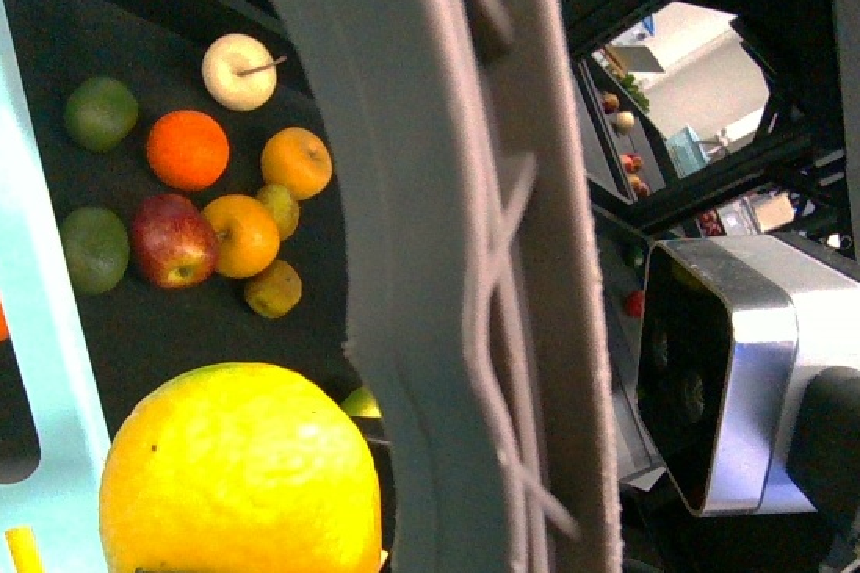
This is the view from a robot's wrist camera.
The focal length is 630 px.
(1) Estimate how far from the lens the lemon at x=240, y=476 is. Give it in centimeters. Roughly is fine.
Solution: 11
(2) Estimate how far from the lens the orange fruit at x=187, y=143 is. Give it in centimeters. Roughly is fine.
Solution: 60
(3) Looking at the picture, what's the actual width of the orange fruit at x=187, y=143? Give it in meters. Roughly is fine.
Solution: 0.08
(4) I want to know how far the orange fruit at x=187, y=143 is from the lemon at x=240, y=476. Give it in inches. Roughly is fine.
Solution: 22
